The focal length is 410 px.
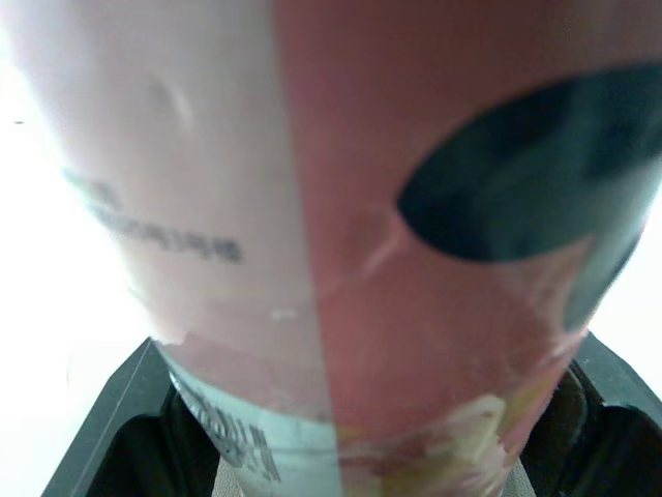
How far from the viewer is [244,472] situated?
6.5 cm

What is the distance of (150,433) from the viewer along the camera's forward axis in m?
0.060

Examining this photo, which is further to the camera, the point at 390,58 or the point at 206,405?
the point at 206,405

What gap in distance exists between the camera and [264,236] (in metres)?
0.042

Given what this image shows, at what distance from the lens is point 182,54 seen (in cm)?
3.4

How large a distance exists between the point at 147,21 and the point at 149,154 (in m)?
0.012

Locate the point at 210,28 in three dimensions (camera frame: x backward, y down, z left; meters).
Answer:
(-0.033, -0.018, 0.010)

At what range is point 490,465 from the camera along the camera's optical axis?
0.204ft

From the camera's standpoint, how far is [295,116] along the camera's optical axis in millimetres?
36

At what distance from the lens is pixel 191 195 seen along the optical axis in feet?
0.135

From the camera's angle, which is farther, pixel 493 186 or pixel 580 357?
pixel 580 357

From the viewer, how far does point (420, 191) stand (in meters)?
0.040

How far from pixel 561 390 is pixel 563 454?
10mm

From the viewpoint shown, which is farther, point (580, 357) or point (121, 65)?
point (580, 357)

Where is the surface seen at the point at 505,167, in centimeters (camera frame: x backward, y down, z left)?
(-4.0, -0.8, -1.7)

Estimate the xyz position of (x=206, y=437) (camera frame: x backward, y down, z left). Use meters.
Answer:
(-0.069, 0.032, 0.021)

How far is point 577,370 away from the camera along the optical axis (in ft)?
0.205

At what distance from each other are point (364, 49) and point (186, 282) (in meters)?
0.032

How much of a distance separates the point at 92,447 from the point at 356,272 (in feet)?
0.151

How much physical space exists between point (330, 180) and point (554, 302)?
3.6 centimetres
